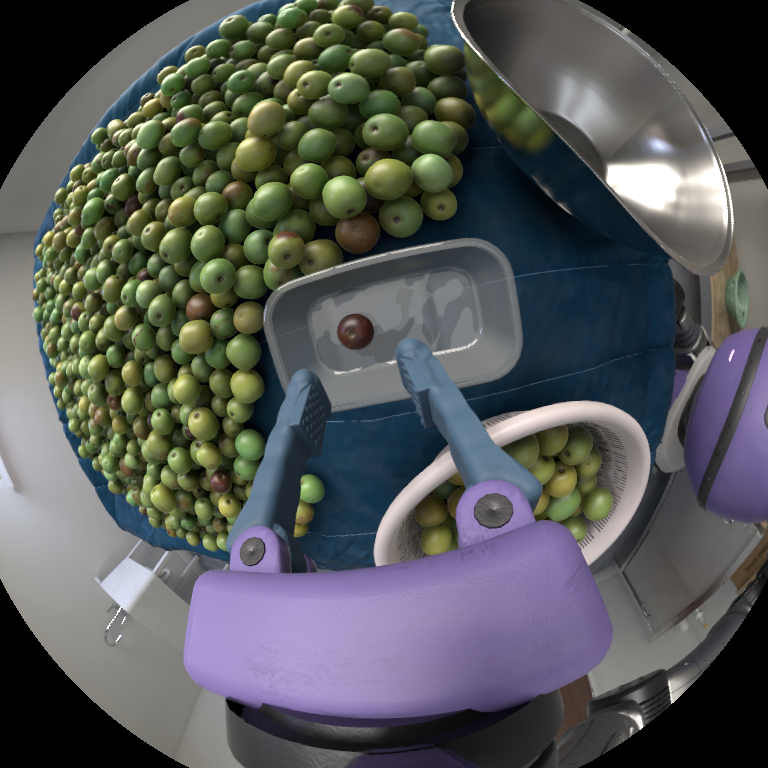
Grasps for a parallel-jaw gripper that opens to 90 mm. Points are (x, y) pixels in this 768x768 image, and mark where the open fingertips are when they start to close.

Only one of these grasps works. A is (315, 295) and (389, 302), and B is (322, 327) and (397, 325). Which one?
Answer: B

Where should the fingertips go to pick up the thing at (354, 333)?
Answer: [[341, 303], [376, 353]]

